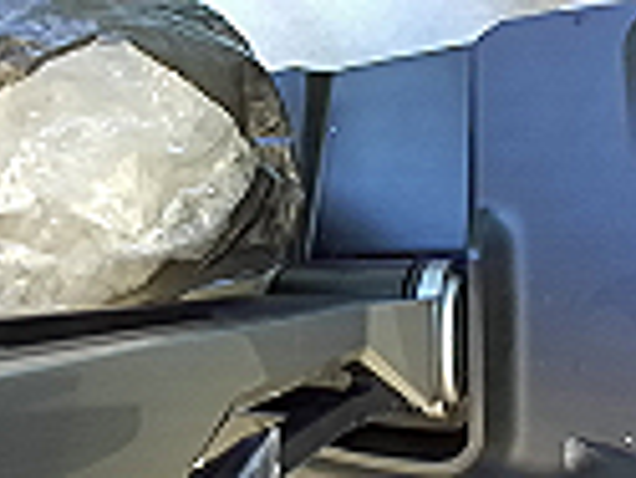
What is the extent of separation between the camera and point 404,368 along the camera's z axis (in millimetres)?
294

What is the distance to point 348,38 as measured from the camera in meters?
0.790

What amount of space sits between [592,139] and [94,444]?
0.391 meters

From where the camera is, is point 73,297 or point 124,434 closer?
point 124,434

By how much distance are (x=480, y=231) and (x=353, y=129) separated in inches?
7.40

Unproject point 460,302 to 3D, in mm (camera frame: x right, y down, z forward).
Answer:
(110, 49, 347)

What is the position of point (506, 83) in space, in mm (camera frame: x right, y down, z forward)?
(169, -140, 399)

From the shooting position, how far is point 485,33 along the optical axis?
42.5 cm

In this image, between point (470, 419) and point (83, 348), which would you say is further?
point (470, 419)

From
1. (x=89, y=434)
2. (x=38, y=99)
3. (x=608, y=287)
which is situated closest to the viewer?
(x=89, y=434)

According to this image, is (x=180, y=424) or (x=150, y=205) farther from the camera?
(x=150, y=205)

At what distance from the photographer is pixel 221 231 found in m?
0.299

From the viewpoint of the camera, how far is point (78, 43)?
0.230 meters

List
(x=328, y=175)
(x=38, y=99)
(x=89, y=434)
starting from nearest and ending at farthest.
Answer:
(x=89, y=434), (x=38, y=99), (x=328, y=175)

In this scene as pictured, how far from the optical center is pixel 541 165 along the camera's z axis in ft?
1.225

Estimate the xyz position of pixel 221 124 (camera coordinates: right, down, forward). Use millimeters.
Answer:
(-59, -71, 293)

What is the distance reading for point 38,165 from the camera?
9.11 inches

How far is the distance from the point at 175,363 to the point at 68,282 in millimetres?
125

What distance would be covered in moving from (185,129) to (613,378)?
1.143ft

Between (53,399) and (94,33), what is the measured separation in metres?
0.183

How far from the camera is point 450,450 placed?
34.7 cm

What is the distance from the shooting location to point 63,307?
0.827ft

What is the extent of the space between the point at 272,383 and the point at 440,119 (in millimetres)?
329
